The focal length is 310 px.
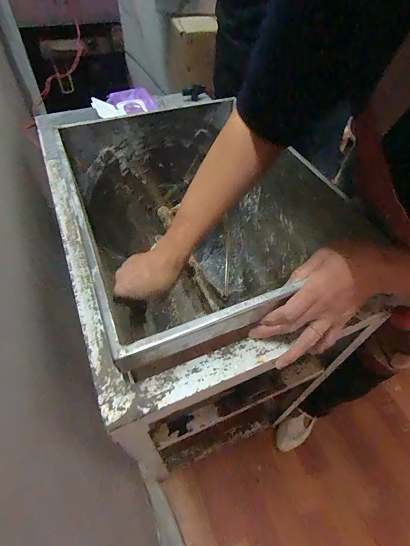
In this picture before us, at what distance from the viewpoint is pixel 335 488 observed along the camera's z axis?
103.5 centimetres

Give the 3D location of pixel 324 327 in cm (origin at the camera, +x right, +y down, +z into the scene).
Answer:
(13.8, 6.3, 35.6)

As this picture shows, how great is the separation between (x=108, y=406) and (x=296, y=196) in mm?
467

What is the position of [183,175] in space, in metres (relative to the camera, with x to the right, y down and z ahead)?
(-0.052, -0.236, 0.741)

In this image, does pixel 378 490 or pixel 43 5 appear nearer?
pixel 43 5

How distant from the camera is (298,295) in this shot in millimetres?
344

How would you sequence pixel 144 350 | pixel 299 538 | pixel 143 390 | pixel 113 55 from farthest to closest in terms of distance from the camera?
pixel 113 55, pixel 299 538, pixel 143 390, pixel 144 350

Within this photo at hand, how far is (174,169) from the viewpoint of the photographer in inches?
28.36

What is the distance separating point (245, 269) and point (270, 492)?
76.6cm

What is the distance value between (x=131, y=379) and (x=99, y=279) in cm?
11.9

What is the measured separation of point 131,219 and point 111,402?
52.2cm

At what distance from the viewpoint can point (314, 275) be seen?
1.132ft

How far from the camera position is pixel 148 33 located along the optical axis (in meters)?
1.122

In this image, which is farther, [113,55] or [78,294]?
[113,55]

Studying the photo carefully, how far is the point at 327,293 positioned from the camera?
337mm

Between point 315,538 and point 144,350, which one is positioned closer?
point 144,350

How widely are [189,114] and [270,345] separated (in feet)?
1.628

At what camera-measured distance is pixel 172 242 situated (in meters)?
0.418

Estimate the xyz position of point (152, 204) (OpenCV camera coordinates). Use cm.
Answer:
(-13.2, -17.0, 76.5)

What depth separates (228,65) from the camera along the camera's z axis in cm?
81.0

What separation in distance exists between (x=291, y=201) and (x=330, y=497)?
1010 mm

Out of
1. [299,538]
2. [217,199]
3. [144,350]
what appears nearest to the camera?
[144,350]

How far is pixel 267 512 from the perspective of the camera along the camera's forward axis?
3.166 ft
